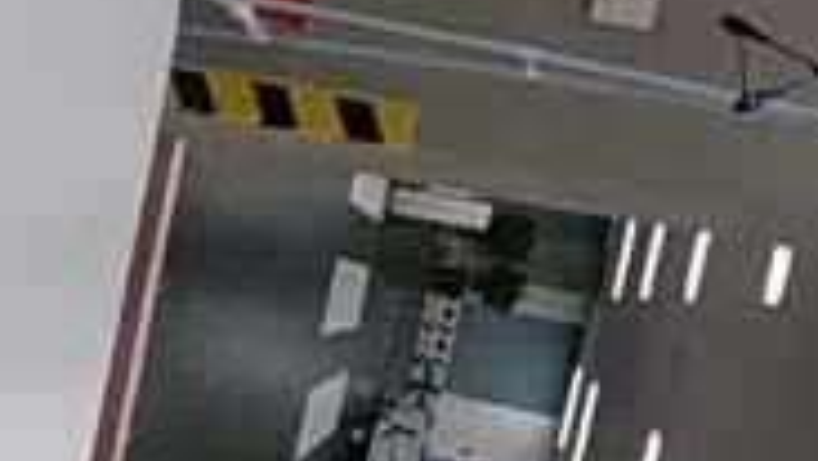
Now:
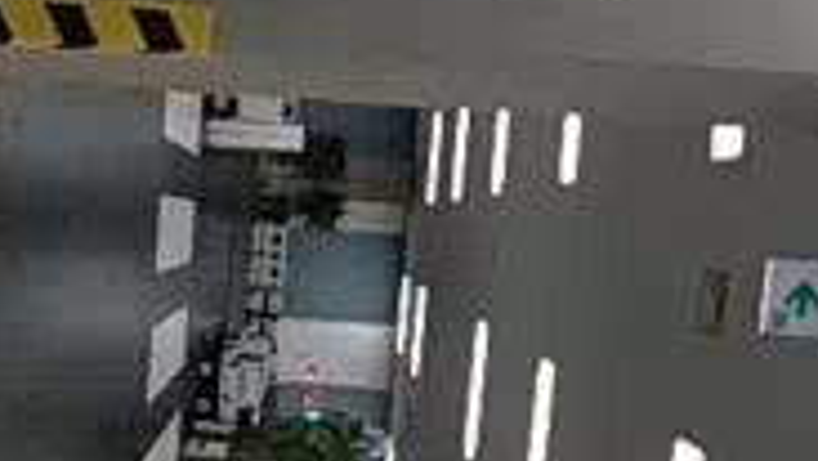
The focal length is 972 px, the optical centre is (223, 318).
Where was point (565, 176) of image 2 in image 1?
[770, 295]
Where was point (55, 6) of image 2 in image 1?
[261, 86]
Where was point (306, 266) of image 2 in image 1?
[475, 344]
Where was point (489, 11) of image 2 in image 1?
[713, 143]
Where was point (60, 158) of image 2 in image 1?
[244, 216]
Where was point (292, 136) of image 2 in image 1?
[479, 213]
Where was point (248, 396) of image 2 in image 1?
out of view
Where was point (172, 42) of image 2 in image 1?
[371, 133]
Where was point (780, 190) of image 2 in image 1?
out of view
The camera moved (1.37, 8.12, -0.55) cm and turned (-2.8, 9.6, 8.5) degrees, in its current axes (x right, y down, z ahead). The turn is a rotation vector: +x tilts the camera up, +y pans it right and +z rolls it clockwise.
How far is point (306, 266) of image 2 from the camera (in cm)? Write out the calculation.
In image 1: (475, 344)
Lens distortion: small
Without the rotation = (475, 344) rotated by (2.8, -9.6, -8.5) degrees = (305, 272)
Disparity in y = 272 − 266 = 6 px, too small to triangulate
Depth ≈ 1186.1 cm
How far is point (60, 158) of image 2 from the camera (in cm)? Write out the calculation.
In image 1: (244, 216)
Lens distortion: small
Without the rotation = (244, 216) rotated by (2.8, -9.6, -8.5) degrees = (61, 176)
Disparity in y = 176 − 158 = 18 px
Pixels from centre = 176 − 318 = -142 px
Depth = (focal length × move down − pixels from centre × move ahead) ÷ disparity = (972 × 8.12 − (-142) × (-0.55)) ÷ 18 = (7892.64 − 78.1) ÷ 18 = 7814.54 ÷ 18 = 434.1 cm
